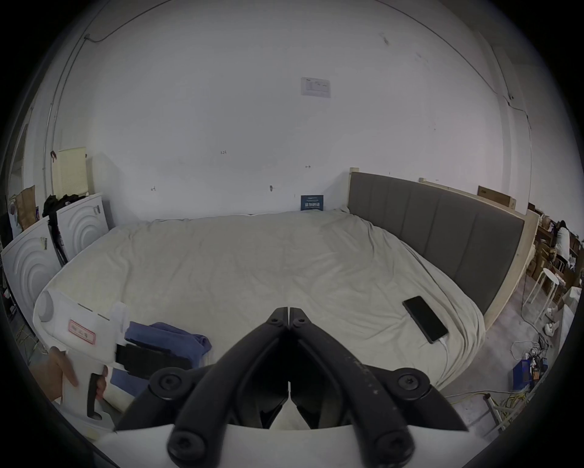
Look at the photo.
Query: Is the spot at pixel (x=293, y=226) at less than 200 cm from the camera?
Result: Yes
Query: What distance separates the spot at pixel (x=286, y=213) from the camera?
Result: 120.7 cm.
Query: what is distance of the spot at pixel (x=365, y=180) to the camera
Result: Close to 96.0 cm.
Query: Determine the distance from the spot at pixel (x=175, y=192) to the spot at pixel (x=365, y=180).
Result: It comes to 135.9 cm.
